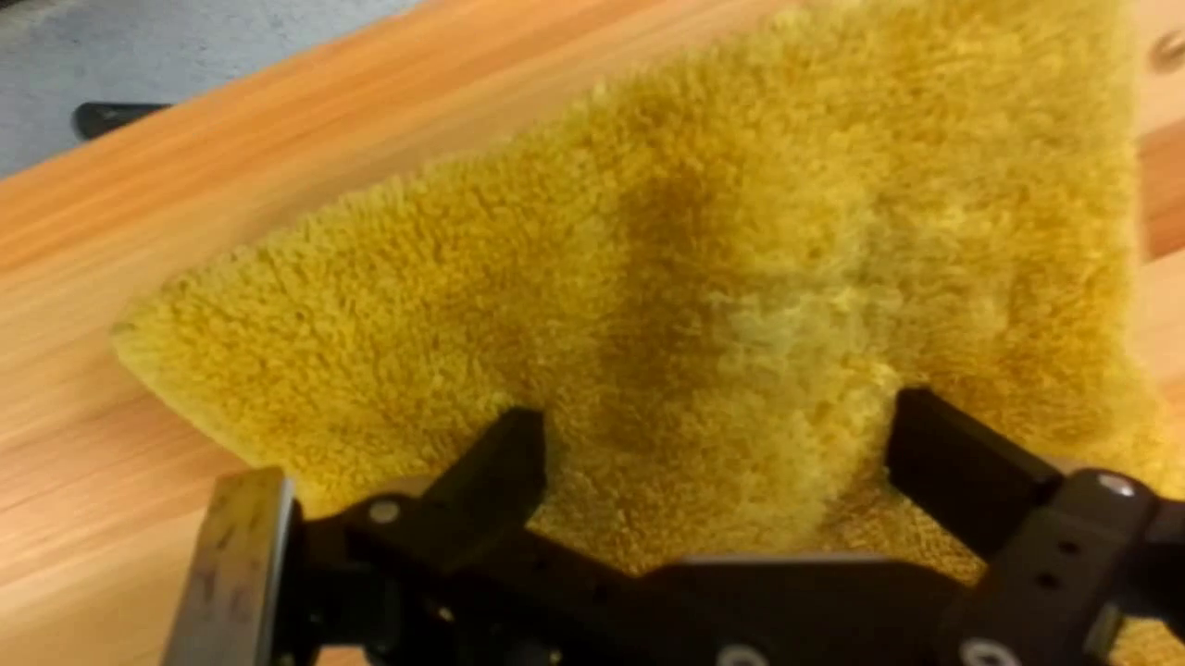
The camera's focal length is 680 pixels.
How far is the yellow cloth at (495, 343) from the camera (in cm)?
13.9
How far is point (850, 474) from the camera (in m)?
0.151
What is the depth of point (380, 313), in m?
0.136
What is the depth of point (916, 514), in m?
0.155
